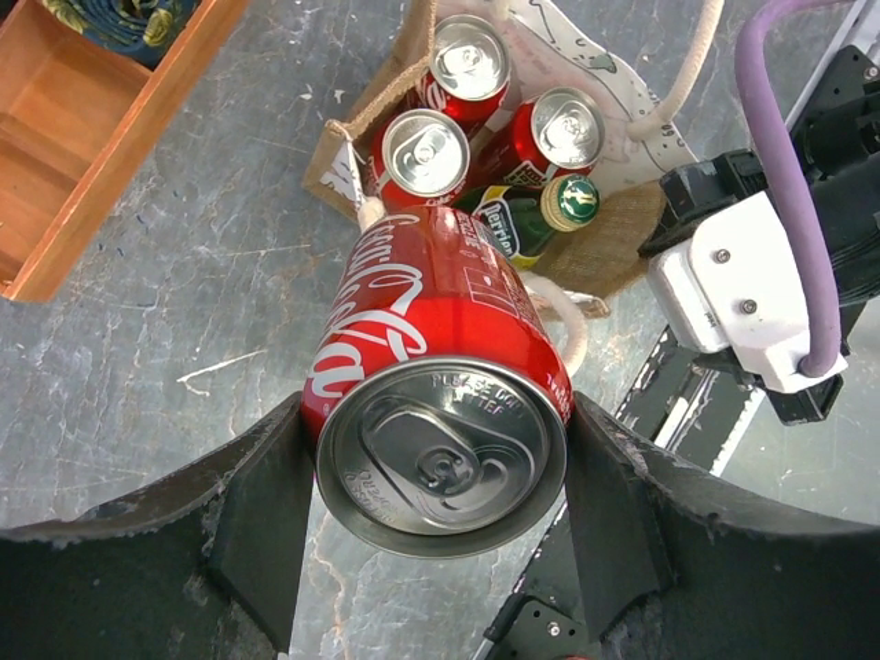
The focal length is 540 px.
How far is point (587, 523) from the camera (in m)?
0.114
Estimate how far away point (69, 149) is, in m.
0.380
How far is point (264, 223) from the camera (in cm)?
41.6
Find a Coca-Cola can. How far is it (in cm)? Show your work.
Pixel: (420, 158)
Opposite edges: (369, 159), (469, 159)
Size in the image = 469 - 369 = 100 px
Real size: about 6.1 cm
Depth = focal length * real size / size in the image = 540 * 6.1 / 100 = 32.9 cm
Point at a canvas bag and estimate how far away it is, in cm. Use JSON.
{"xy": [594, 260], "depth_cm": 35.7}
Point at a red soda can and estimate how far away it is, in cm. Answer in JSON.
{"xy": [465, 83], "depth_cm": 32.7}
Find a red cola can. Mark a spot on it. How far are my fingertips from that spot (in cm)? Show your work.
Where the fingertips would meet: at (439, 398), depth: about 14.9 cm
Red cola can: at (437, 388), depth: about 10.7 cm
Ahead = object depth - fingertip depth = 10.7 - 14.9 = -4.2 cm
Right of the fingertips: about 0.0 cm
Down from the fingertips: about -0.7 cm
Distance = sqrt(ahead^2 + right^2 + down^2) = sqrt((-4.2)^2 + 0.0^2 + (-0.7)^2) = 4.3 cm
